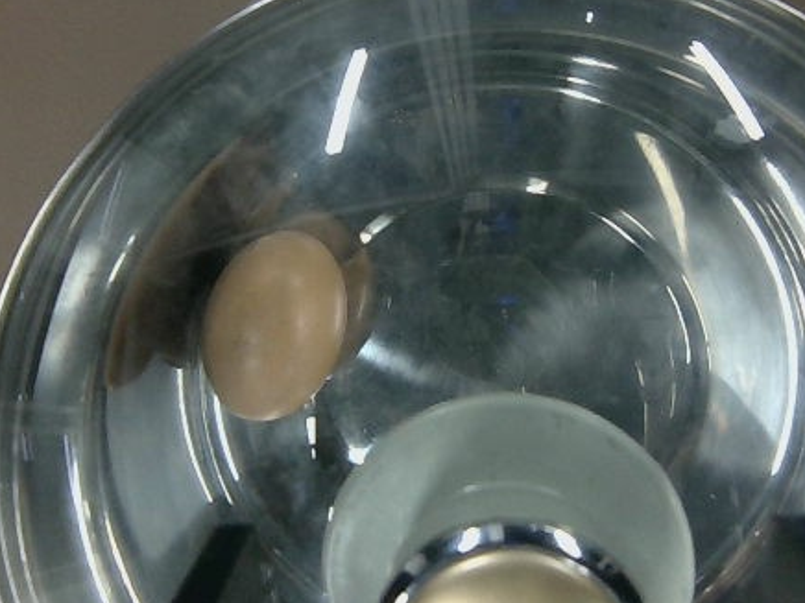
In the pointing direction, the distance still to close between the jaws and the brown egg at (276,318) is 92 millimeters.
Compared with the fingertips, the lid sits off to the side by 34 millimeters right.
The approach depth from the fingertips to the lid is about 117 millimeters.
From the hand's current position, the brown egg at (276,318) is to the left.
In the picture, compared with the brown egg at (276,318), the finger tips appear lower.
